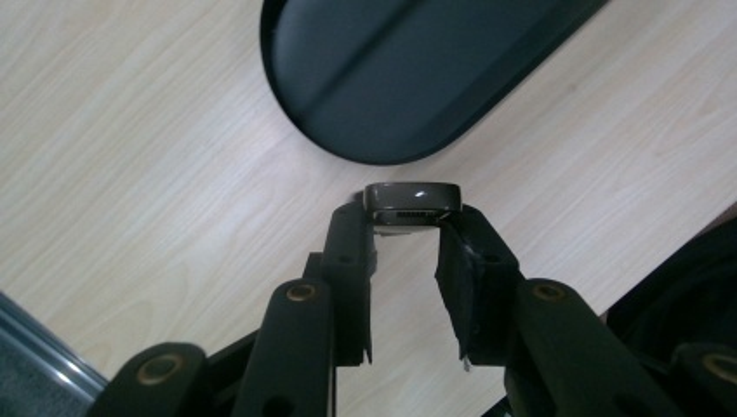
depth of pixel [595, 23]
No need to be exact. Reply in plain English.
Answer:
About 260 millimetres from the camera.
is pixel [541, 23] nearer to camera compared to pixel [419, 397]
(yes/no)
Answer:
yes
From this vantage point, how far off is pixel [263, 207]? No need to be exact. Reply in plain English.
Answer:
The depth is 274 millimetres.
what is distance of pixel [711, 136] to the camera
No need to be exact. Reply in plain English.
Answer:
Somewhere near 275 millimetres.
the depth at pixel [551, 197]? No need to be exact. Reply in plain English.
Answer:
It's about 279 millimetres away.
Where along the depth axis is pixel [332, 19], counting from the camera? No need to be exact. Reply in plain English.
Answer:
That's 252 millimetres.
